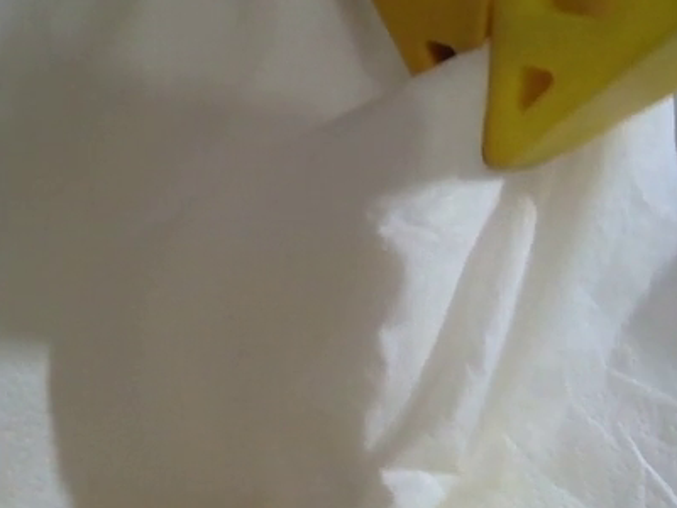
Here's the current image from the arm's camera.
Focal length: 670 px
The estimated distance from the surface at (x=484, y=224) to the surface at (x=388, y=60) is 1.3 inches.
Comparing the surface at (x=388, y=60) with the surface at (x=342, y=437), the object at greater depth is the surface at (x=388, y=60).
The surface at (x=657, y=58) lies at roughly 2.8 inches from the camera.
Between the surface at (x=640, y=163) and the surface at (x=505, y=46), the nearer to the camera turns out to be the surface at (x=505, y=46).
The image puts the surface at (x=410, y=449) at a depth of 3.0 inches.
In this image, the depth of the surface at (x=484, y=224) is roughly 3.5 inches.
